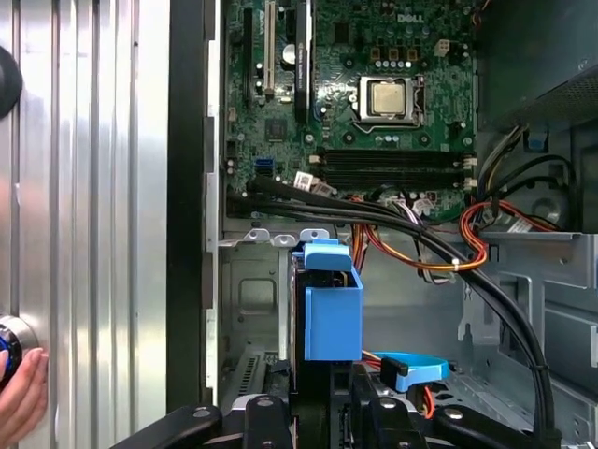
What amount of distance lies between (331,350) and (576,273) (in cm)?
20.1

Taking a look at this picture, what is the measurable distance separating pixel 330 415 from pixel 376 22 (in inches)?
14.32

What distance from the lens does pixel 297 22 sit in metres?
0.29

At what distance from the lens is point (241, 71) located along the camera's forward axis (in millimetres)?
360

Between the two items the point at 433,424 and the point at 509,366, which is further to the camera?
the point at 509,366

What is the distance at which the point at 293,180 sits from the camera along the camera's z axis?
1.179 ft

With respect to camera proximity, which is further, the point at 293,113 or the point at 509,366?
the point at 293,113

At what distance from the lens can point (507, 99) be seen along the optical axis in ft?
1.07

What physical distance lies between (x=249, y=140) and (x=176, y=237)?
7.22 inches

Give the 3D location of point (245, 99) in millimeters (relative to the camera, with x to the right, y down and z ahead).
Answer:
(-53, -126, 360)

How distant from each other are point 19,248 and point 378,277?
0.37m

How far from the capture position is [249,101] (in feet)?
1.18

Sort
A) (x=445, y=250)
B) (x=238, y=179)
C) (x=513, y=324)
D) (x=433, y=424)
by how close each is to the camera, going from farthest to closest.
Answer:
1. (x=238, y=179)
2. (x=445, y=250)
3. (x=513, y=324)
4. (x=433, y=424)

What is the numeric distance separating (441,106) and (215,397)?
12.96 inches

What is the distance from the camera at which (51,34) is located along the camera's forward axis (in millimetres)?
373

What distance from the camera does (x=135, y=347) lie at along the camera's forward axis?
14.73 inches

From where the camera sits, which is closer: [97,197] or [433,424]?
[433,424]

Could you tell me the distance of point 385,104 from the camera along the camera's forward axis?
35.9 centimetres

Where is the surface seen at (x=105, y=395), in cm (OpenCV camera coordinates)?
(-19.8, 16.9, 37.3)

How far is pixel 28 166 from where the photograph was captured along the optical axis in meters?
0.37

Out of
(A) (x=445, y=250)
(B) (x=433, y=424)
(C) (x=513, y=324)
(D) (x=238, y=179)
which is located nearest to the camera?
(B) (x=433, y=424)

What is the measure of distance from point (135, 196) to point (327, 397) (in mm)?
314

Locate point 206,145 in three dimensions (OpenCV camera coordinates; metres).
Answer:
(-0.052, -0.047, 0.208)
